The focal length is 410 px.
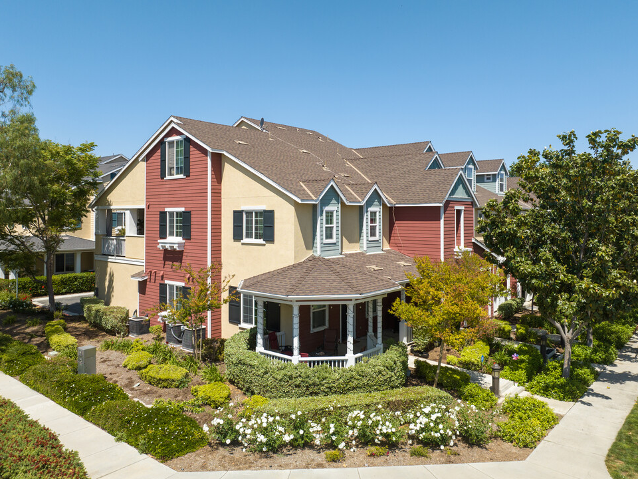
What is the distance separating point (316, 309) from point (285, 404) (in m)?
7.01

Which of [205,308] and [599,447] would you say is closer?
[599,447]

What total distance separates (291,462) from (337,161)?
2117 cm

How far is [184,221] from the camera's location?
2157 centimetres

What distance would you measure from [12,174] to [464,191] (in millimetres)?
22873

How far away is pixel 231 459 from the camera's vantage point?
34.4ft

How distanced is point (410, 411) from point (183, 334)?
12390mm

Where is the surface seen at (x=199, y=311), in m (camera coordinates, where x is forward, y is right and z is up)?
(16.69, -4.83, -2.89)

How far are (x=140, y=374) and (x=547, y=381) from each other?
1556 cm

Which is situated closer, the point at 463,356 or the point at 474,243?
the point at 463,356

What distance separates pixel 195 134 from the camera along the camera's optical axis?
68.0ft

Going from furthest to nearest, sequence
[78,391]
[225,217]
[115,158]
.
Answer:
[115,158] > [225,217] > [78,391]

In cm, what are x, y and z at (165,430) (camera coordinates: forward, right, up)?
(1098, -409, -507)

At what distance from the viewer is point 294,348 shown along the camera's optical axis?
49.8 ft

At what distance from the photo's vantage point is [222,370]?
16958 mm

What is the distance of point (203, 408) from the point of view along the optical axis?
44.4 feet

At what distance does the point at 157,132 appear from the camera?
22521 mm

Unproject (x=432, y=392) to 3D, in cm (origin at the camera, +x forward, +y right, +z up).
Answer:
(1280, 358, -481)

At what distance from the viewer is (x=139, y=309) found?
2440 cm

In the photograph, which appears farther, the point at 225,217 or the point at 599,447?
the point at 225,217

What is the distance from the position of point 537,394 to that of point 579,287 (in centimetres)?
443

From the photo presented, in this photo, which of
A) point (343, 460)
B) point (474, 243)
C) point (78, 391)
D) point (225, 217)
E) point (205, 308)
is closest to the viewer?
point (343, 460)

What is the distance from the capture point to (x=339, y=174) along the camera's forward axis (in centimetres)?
2500
